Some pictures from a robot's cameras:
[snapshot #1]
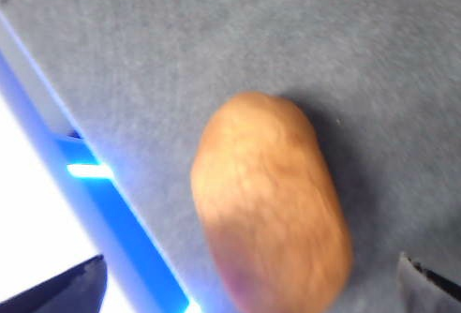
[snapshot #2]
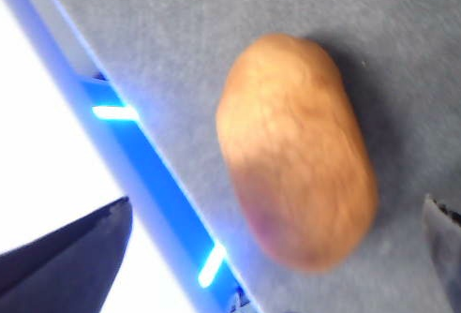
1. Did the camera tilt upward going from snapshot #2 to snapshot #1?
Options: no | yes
yes
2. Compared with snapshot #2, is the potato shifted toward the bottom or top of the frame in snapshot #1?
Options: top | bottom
bottom
